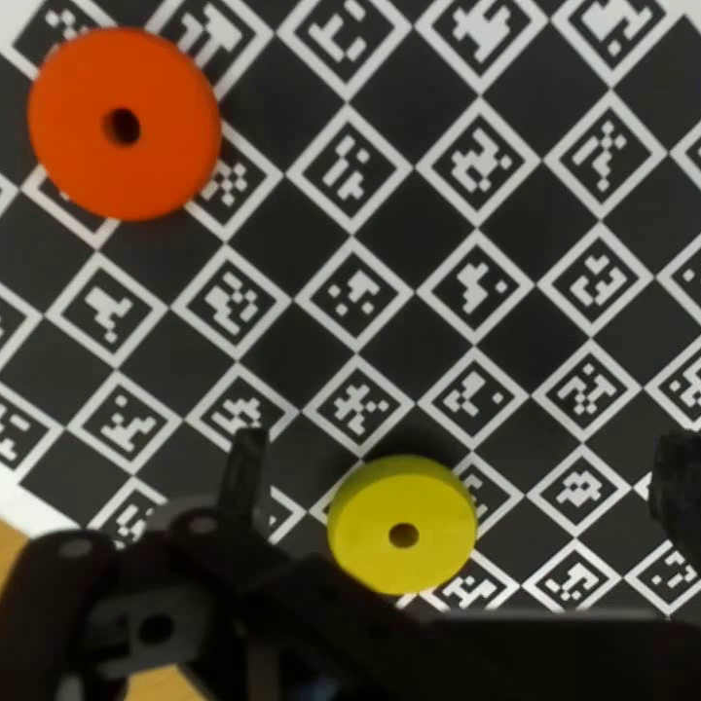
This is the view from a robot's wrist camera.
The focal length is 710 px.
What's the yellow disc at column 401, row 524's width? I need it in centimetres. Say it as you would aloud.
Four centimetres

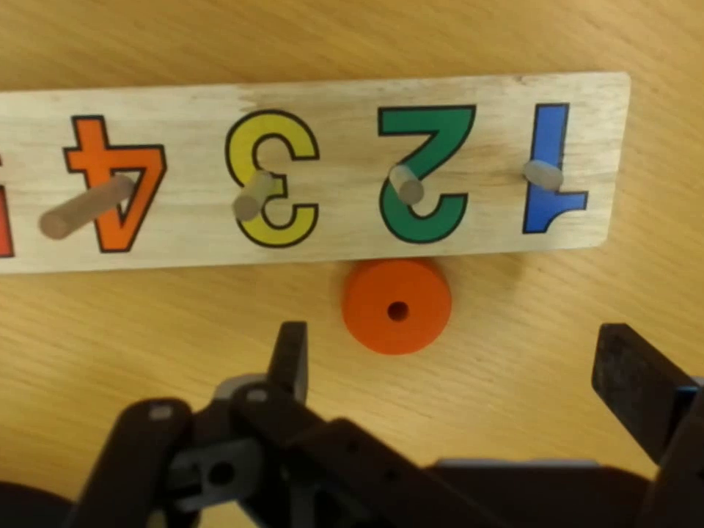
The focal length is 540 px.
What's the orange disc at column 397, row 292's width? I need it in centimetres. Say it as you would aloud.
Four centimetres

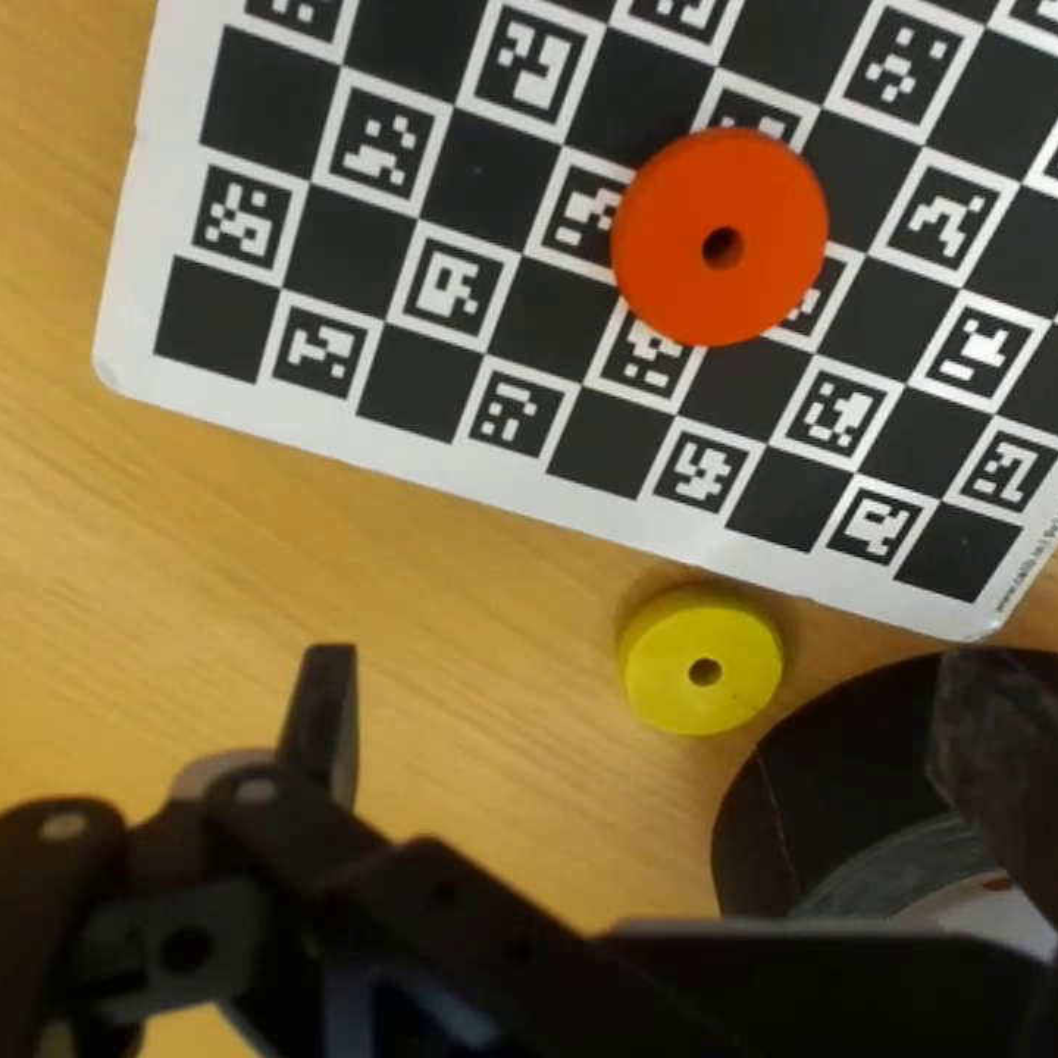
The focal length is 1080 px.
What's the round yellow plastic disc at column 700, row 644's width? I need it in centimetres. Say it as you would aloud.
Four centimetres

